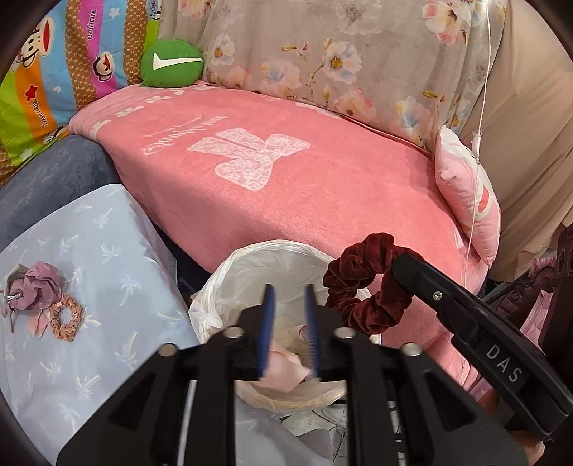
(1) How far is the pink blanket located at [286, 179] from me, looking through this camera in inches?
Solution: ~16.9in
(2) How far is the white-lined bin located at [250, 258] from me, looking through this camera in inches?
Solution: ~13.3in
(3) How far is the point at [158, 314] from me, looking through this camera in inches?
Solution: ~9.5in
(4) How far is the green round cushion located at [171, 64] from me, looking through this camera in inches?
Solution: ~28.5in
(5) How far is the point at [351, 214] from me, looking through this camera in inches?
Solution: ~15.8in
